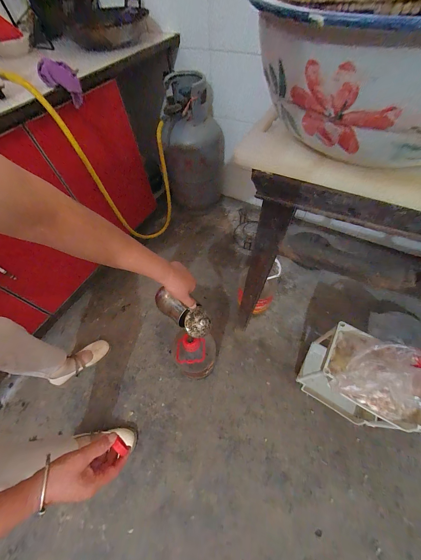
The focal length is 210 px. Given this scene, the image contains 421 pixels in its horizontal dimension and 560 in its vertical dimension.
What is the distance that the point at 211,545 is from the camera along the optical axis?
65.2 cm

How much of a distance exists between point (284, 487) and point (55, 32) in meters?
1.949

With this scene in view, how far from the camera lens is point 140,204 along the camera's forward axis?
130.8cm

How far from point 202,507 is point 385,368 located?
72.0 centimetres

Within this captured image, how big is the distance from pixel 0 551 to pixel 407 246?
132.3 cm

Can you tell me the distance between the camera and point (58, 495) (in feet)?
0.995

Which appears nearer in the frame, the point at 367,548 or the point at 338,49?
the point at 338,49

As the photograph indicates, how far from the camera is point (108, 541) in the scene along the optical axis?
0.649 m

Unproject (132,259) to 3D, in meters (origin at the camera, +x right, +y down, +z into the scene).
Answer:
(-0.140, -0.038, 0.384)

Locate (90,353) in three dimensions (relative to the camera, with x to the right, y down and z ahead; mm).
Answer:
(-525, 323, 929)

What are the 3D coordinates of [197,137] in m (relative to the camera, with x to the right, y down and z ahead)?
(-0.068, -0.750, 1.120)

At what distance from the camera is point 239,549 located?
649 millimetres

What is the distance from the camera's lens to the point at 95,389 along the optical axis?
0.883 meters

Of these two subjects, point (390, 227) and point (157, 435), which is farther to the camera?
point (157, 435)

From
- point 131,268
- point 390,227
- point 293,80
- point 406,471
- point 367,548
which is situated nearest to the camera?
point 293,80

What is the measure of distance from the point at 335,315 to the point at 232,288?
518mm

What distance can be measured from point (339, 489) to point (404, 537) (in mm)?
204

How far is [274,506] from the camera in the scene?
0.699 m

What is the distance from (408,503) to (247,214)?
1.437 meters

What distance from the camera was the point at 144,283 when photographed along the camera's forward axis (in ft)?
3.811

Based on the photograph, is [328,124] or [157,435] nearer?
[328,124]

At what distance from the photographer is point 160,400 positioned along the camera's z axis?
871mm

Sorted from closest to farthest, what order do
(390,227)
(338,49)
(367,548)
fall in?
(338,49) → (390,227) → (367,548)
